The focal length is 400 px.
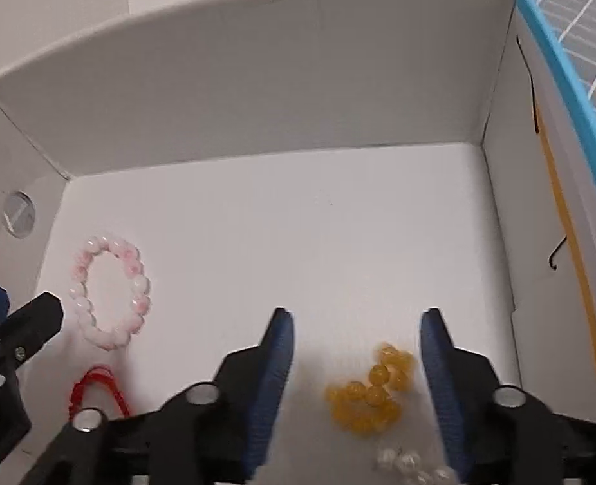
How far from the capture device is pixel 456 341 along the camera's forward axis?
7.30 inches

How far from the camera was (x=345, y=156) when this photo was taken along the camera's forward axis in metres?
0.25

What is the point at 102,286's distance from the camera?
0.798ft

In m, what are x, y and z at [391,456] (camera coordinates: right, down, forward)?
(0.041, 0.104, 0.168)

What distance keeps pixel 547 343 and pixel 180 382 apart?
18.6 cm

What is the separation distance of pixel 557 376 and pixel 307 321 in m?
0.13

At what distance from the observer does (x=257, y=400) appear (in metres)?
0.08

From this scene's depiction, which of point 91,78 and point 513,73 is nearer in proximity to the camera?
point 513,73

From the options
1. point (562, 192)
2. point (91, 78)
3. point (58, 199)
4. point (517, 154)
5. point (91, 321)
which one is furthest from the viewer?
point (58, 199)

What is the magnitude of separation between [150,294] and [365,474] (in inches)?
6.30

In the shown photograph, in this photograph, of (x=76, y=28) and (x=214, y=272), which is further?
(x=76, y=28)

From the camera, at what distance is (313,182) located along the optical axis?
245 millimetres

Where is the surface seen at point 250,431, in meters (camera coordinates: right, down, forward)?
(-0.011, 0.039, 0.075)

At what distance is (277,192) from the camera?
0.25 m

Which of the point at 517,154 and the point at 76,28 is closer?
the point at 517,154

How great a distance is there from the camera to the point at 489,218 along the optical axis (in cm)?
20.9

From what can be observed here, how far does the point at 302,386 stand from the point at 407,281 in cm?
7.8

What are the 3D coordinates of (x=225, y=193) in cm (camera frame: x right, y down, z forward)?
(-4.8, -3.1, 25.6)

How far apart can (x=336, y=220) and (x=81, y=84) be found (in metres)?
0.18

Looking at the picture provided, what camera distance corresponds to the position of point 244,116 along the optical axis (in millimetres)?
231

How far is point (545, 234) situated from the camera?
0.14 meters

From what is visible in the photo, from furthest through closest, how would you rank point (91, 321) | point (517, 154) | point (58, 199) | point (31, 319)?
point (58, 199) > point (91, 321) > point (517, 154) > point (31, 319)

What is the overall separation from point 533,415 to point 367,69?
0.588 feet
